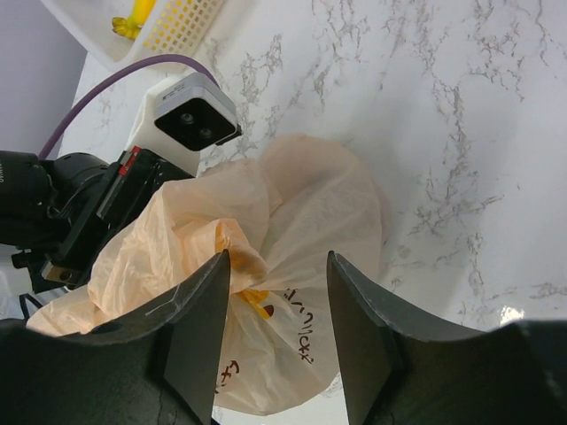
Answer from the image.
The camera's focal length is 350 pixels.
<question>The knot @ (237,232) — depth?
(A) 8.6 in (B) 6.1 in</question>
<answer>B</answer>
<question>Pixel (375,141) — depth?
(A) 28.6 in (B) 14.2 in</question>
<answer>B</answer>
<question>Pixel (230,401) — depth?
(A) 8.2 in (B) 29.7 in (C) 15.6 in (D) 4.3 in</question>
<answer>A</answer>
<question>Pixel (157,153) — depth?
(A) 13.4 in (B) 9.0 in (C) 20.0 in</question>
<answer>B</answer>
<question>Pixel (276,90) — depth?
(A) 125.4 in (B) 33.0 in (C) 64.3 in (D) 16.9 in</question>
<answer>D</answer>
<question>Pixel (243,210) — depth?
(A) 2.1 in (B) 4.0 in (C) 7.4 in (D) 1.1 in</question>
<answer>C</answer>
